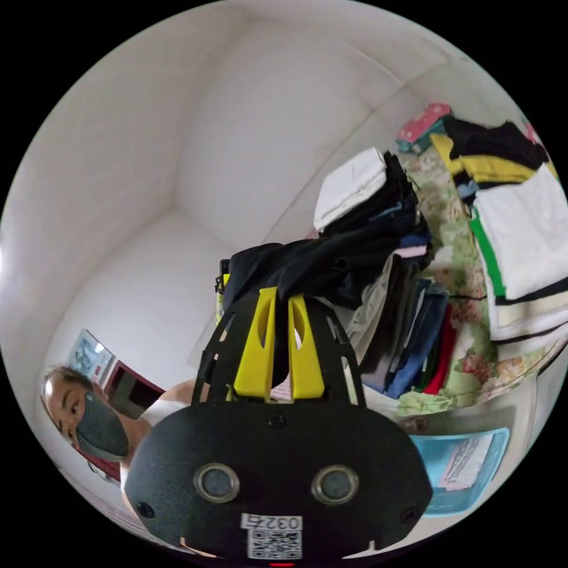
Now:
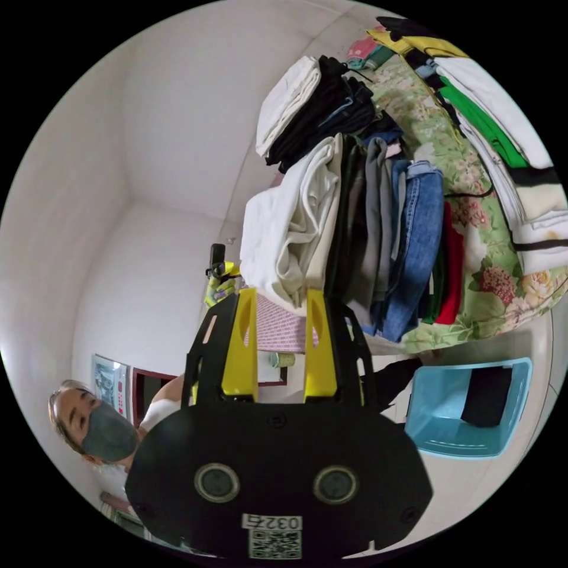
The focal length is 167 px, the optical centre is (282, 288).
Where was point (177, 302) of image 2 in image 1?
[184, 317]
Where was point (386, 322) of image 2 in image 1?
[391, 385]
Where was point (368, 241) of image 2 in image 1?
[393, 335]
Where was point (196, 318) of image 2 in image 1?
[196, 338]
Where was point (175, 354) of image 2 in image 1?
[164, 364]
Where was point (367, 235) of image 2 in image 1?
[393, 331]
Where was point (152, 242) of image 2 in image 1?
[179, 253]
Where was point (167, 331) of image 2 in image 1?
[165, 340]
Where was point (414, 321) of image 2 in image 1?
[409, 387]
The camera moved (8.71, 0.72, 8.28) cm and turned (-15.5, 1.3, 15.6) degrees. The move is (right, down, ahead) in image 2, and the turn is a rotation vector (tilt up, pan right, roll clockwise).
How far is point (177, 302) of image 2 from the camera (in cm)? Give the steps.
Match in image 1: (184, 317)
Lens distortion: too large to triangulate
Estimated depth ~ 169.9 cm
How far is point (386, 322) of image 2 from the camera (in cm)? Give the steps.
Match in image 1: (391, 385)
Lens distortion: too large to triangulate
Estimated depth ~ 15.1 cm
